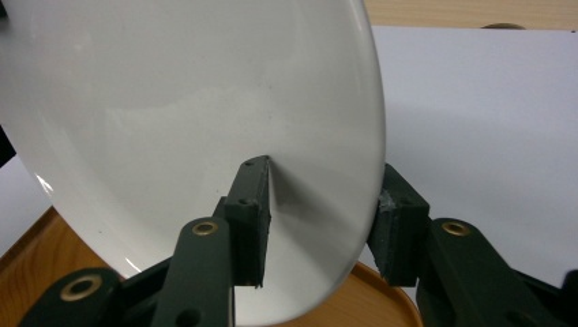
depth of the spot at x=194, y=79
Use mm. Depth: 118 millimetres.
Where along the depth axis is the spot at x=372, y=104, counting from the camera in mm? Somewhere near 70 millimetres.
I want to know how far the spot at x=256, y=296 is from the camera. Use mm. It's about 119 millimetres away.
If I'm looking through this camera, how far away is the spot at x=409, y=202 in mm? Maybe 72 millimetres.
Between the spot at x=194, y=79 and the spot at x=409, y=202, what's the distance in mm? 92 millimetres
